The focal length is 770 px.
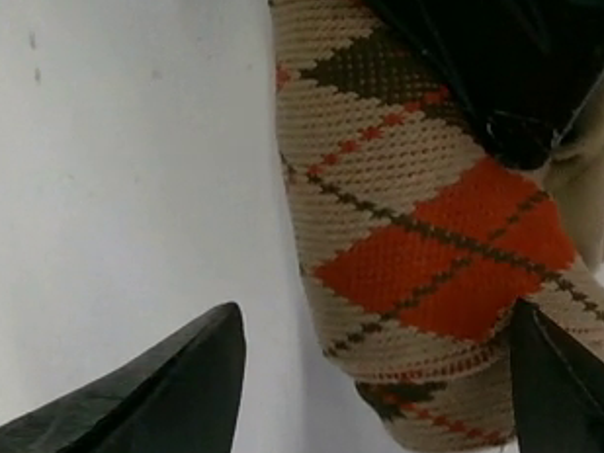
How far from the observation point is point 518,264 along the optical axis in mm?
143

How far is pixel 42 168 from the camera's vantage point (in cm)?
19.3

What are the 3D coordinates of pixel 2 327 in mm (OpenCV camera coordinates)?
(-75, 25, 205)

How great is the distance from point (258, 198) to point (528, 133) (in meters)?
0.072

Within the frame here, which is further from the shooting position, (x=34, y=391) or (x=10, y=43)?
(x=34, y=391)

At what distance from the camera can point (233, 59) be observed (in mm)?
181

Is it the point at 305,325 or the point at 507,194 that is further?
the point at 305,325

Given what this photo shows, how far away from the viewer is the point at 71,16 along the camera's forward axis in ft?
0.598

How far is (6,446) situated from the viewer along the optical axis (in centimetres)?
8.8

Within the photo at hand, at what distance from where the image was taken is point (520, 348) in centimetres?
13.3

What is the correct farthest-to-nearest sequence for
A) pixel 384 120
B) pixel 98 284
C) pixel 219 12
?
1. pixel 98 284
2. pixel 219 12
3. pixel 384 120

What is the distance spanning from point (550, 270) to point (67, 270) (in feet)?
0.390

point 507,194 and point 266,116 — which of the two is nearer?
point 507,194

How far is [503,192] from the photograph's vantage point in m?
0.145

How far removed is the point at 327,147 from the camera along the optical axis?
14.3 centimetres

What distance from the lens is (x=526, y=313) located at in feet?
0.441

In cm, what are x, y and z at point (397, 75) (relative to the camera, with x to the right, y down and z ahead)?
(1.8, -2.8, 14.0)

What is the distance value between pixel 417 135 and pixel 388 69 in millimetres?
13

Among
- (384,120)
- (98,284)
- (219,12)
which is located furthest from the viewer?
(98,284)

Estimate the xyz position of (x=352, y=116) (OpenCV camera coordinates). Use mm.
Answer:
(10, -20, 141)

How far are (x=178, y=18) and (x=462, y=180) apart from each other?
3.12 inches
